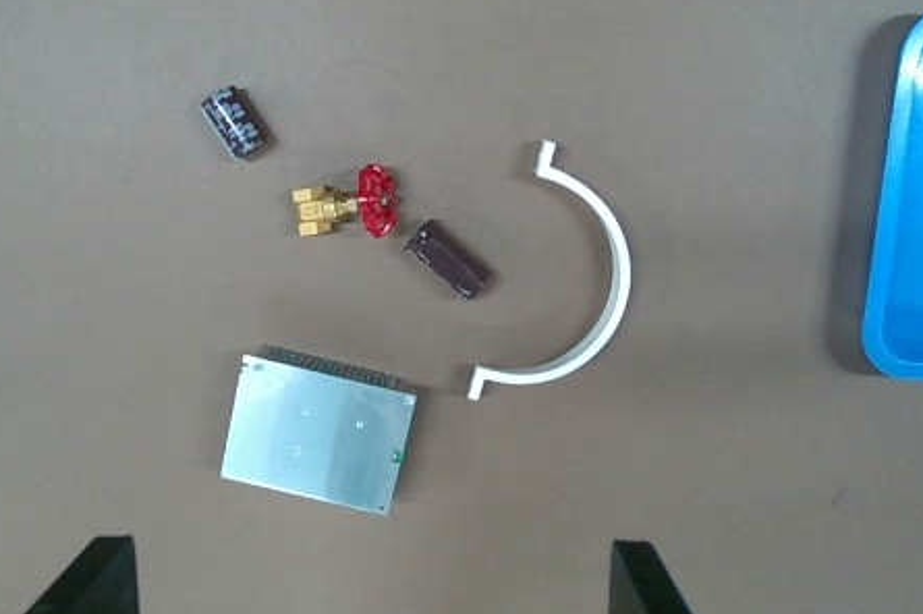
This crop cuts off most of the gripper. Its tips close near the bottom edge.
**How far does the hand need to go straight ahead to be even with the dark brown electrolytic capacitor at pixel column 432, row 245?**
0.429 m along the approach axis.

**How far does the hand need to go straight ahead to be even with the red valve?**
0.406 m along the approach axis.

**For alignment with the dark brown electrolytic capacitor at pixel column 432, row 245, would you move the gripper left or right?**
Right, no doubt.

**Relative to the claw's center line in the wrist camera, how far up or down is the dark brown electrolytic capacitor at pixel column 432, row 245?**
Looks like 0.050 m up.

